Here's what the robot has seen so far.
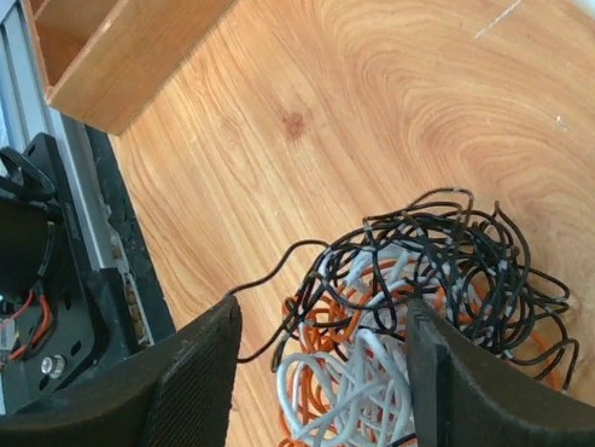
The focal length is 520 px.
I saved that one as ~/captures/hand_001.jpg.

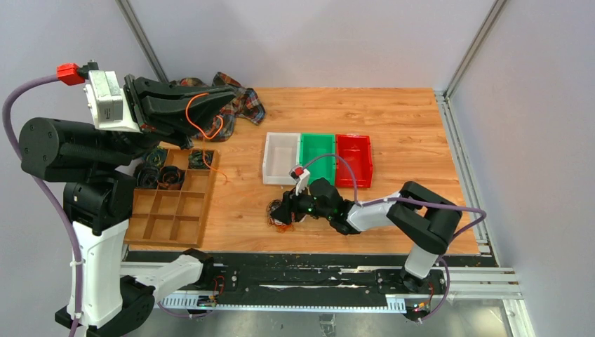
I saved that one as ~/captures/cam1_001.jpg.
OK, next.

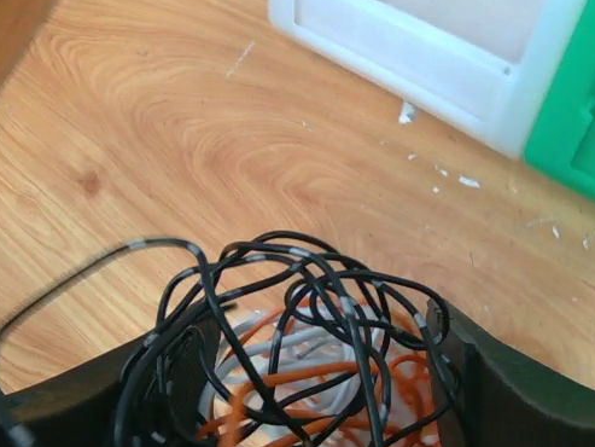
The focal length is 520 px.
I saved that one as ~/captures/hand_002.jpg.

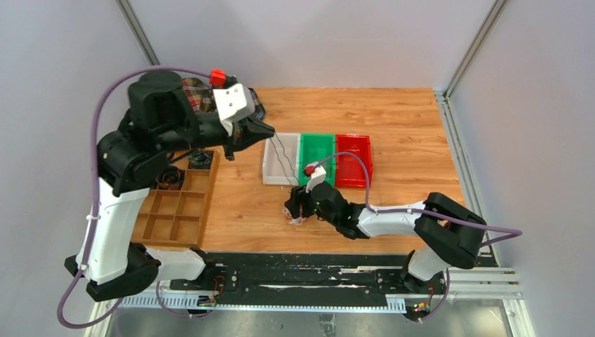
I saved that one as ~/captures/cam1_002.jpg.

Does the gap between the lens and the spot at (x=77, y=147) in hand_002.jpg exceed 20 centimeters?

Yes.

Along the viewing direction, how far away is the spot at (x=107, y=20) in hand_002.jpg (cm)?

31.4 centimeters.

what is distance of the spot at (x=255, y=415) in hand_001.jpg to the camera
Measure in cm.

22.9 centimeters.

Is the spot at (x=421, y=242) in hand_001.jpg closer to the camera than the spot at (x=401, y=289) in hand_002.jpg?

Yes.

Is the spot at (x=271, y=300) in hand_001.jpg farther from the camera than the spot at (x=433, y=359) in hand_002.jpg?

Yes.

